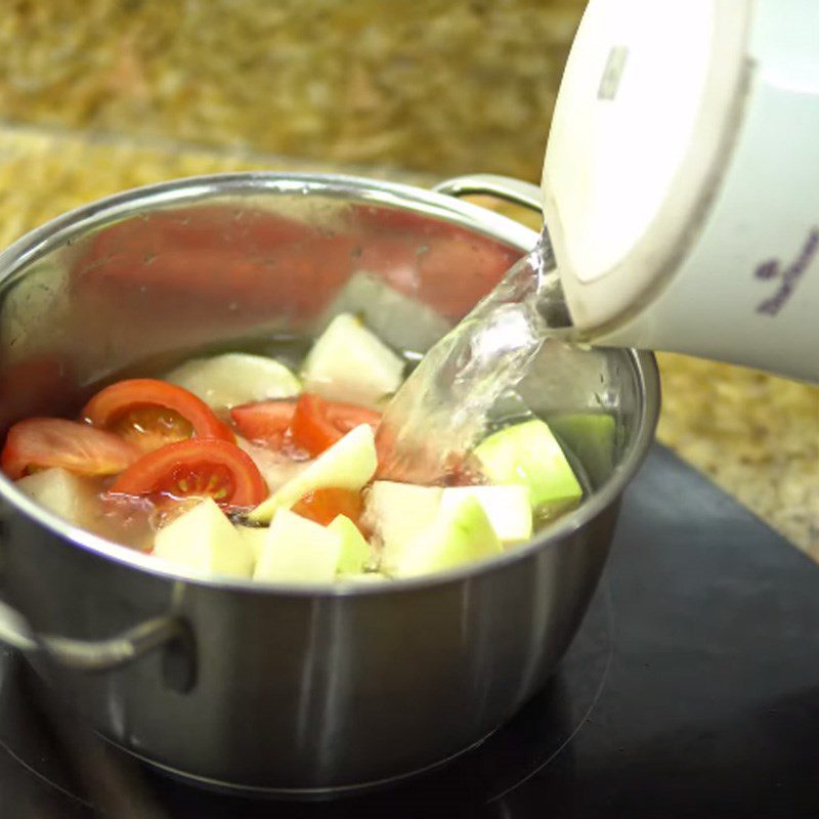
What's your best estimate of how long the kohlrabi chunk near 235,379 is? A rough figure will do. About 5 cm.
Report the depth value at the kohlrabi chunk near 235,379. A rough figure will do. About 78 cm.
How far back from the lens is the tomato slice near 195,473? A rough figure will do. About 70 cm.
